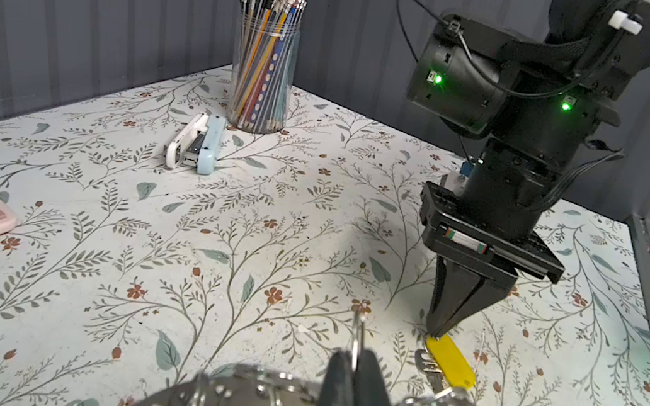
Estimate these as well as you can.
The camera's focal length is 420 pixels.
Query: I want to know how far the spot at (100, 70) is from the camera.
1. 61.4 cm 2. 102.7 cm
Result: 1
Query: the camera and the spot at (11, 127) less than 100 cm apart?
1. Yes 2. No
Result: 1
Query: How far away from the viewer does the spot at (587, 51) sit?
1. 33.9 cm 2. 23.5 cm
Result: 2
Query: Is the spot at (590, 376) more in the foreground than the spot at (526, 221)?
1. No 2. Yes
Result: 1
Query: What is the distance between the camera and the spot at (191, 284)?
1. 36.9 cm 2. 17.8 cm 3. 12.3 cm 4. 25.6 cm
Result: 1
Query: Determine whether the spot at (197, 292) is positioned at a distance of less than 86 cm from the camera.
1. No 2. Yes
Result: 2
Query: How far is it from the spot at (590, 376) over to the spot at (526, 221)?
1. 16.7 cm 2. 9.1 cm
Result: 1
